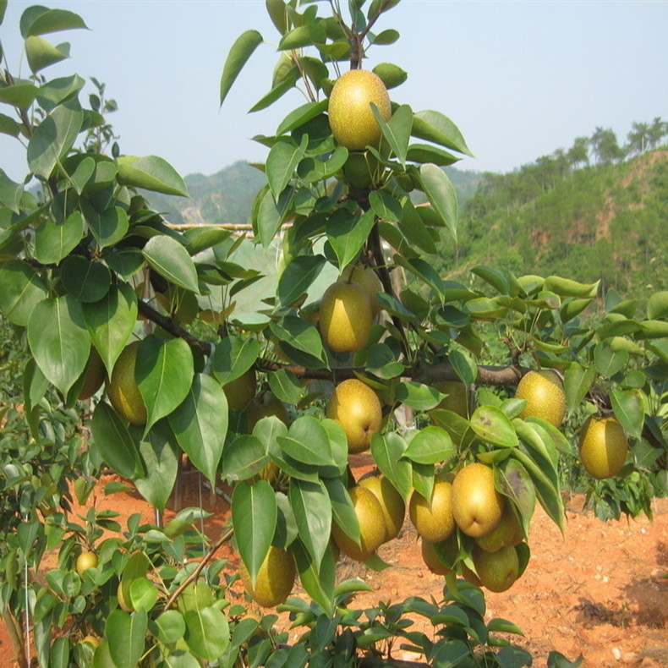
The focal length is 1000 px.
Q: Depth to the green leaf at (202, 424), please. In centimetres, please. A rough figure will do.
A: Somewhere near 108 centimetres.
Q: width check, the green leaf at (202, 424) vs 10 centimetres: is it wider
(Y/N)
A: N.
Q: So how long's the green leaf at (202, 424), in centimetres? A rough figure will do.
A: Roughly 12 centimetres.
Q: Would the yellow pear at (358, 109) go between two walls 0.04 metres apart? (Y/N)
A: N.
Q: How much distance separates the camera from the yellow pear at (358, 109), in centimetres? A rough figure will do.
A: Roughly 111 centimetres from the viewpoint.
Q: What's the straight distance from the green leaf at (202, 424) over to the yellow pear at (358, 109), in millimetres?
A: The distance is about 390 millimetres.
